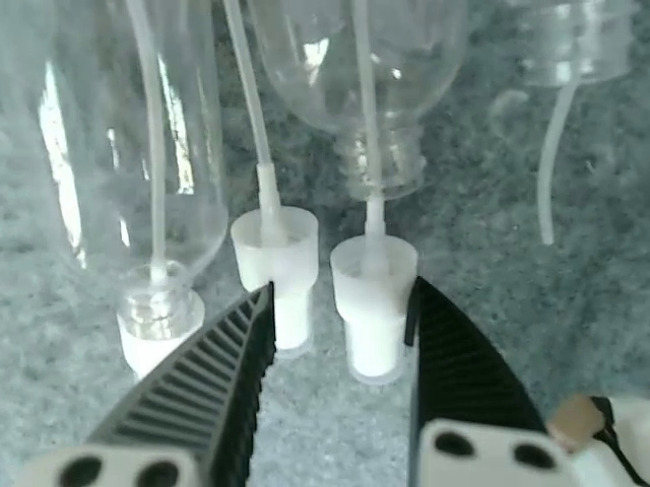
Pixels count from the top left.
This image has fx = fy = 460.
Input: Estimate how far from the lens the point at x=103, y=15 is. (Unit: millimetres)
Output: About 112 mm from the camera.
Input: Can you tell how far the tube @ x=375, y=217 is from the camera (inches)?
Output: Its depth is about 4.9 in.
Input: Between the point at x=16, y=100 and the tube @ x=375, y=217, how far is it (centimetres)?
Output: It's about 10.0 cm.
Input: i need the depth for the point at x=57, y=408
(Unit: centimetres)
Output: 16.2 cm, roughly.
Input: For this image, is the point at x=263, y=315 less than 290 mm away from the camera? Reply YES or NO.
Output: YES
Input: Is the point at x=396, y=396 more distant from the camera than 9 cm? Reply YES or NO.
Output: YES
